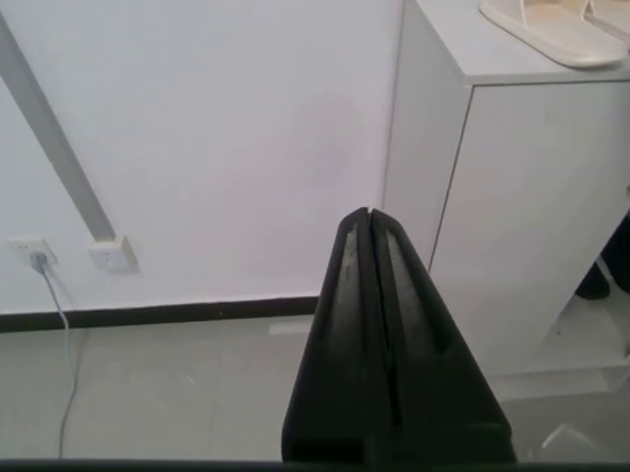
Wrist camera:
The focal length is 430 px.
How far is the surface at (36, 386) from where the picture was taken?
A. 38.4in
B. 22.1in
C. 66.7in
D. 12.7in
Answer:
A
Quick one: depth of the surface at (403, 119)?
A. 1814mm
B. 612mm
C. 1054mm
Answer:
B
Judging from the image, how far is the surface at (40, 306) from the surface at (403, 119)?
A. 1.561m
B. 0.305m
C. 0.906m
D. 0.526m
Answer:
C
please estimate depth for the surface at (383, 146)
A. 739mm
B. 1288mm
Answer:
A
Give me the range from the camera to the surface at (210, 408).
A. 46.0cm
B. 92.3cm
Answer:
B
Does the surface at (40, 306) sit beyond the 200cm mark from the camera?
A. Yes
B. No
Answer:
B
